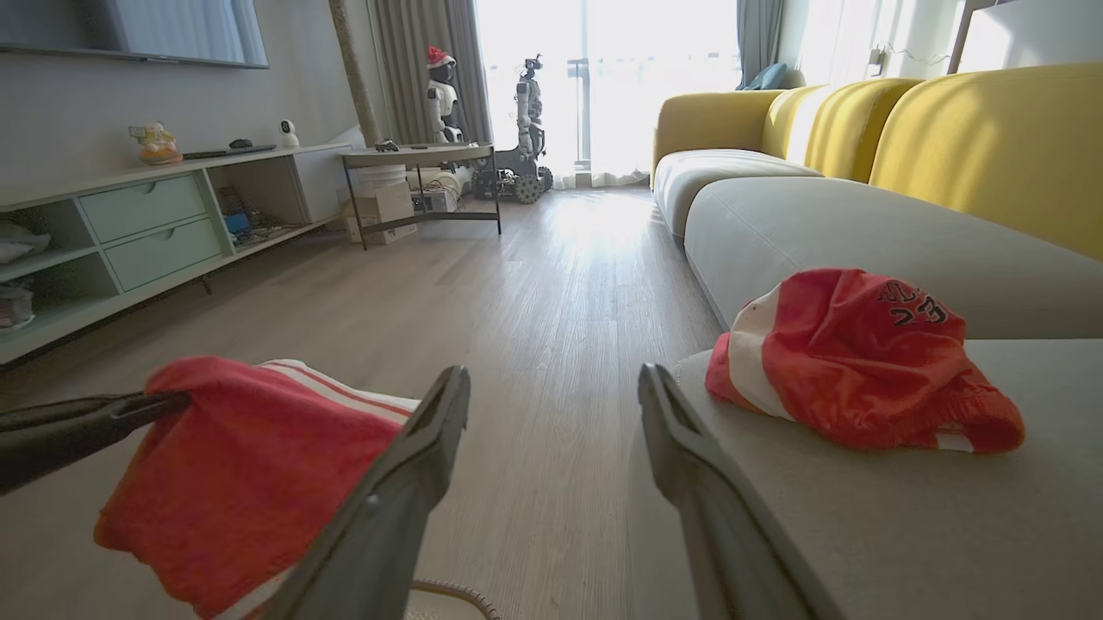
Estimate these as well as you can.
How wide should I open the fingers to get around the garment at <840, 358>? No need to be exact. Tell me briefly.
Probably around 11 cm.

